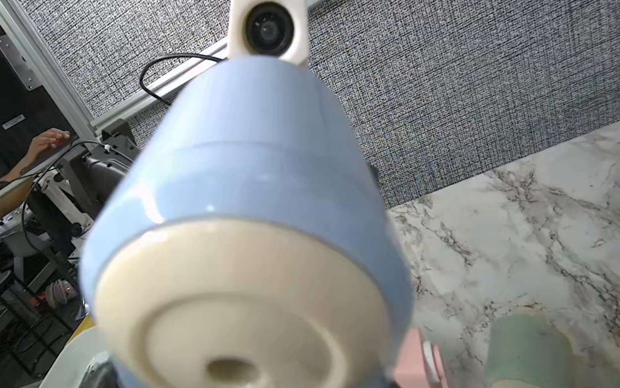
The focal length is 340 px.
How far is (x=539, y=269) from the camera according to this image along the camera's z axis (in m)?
0.488

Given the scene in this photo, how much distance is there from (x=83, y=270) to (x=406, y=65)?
2.220ft

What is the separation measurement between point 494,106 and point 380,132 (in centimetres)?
19.8

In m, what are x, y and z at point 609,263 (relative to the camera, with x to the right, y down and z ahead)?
(0.330, 0.074, 0.466)

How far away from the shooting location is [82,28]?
21.79 inches

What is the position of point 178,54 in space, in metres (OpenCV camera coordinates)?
(-0.245, -0.242, 0.586)

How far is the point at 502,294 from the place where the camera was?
18.80 inches

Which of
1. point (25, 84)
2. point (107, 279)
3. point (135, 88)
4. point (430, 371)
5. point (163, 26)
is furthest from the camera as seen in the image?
point (25, 84)

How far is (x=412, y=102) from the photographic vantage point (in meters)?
0.685

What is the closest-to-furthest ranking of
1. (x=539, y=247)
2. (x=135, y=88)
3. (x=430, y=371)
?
(x=430, y=371) → (x=539, y=247) → (x=135, y=88)

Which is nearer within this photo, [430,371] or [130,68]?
[430,371]

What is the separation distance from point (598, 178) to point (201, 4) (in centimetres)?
65.8

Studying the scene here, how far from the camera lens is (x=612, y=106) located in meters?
0.719

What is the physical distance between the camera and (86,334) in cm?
64.2

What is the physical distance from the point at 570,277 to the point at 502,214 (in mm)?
134

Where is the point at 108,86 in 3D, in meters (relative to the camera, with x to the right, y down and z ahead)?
(-0.401, -0.200, 0.602)

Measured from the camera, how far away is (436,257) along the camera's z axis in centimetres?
56.0

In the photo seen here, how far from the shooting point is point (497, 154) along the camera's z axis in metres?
0.739

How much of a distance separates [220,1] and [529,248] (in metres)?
0.585

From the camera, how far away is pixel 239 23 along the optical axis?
0.133m

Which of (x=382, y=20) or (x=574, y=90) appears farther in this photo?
(x=574, y=90)

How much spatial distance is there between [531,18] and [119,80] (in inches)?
28.88
